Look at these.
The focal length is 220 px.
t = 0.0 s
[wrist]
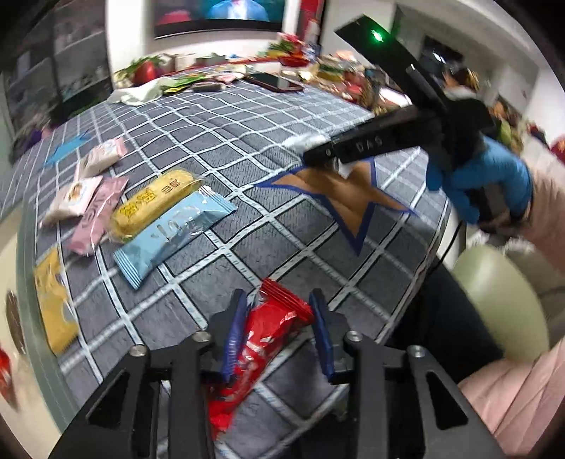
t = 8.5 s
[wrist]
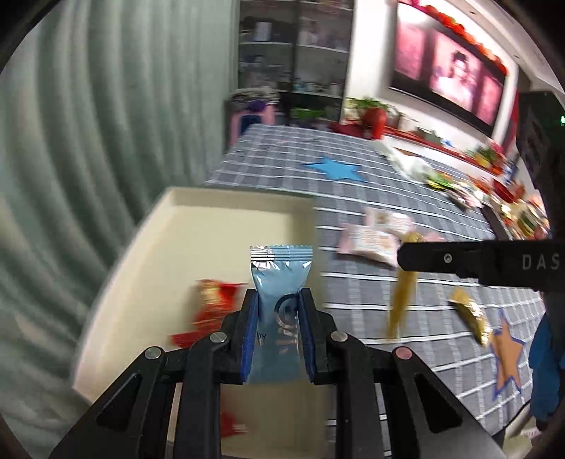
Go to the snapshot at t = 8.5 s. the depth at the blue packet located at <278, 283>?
Looking through the camera, the blue packet located at <278, 283> is about 12.3 cm away.

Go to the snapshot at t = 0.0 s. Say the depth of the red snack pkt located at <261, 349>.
The red snack pkt located at <261, 349> lies at roughly 9.3 cm from the camera.

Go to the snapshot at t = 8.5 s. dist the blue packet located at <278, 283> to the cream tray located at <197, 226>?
The direct distance between the blue packet located at <278, 283> and the cream tray located at <197, 226> works out to 18.3 cm.

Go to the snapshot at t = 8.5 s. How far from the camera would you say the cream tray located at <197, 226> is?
Looking through the camera, the cream tray located at <197, 226> is about 26.8 cm away.

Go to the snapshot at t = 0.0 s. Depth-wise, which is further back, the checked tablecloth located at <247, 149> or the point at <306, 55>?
Between the checked tablecloth located at <247, 149> and the point at <306, 55>, the one lying at greater depth is the point at <306, 55>.

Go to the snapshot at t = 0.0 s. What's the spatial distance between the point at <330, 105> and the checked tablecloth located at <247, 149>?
Measured point to point, the point at <330, 105> and the checked tablecloth located at <247, 149> are 24.1 cm apart.

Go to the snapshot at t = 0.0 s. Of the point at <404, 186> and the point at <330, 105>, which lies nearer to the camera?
Between the point at <404, 186> and the point at <330, 105>, the one more in the foreground is the point at <404, 186>.

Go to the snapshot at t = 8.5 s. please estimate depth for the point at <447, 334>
In camera coordinates, the point at <447, 334> has a depth of 17.4 cm.

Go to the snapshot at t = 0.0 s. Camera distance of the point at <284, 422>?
The distance between the lens and the point at <284, 422> is 8.4 cm.

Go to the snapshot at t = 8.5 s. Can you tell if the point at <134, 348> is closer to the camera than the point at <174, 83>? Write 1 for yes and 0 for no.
1

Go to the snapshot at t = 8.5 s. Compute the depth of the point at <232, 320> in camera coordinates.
The camera sees the point at <232, 320> at a depth of 9.0 cm.

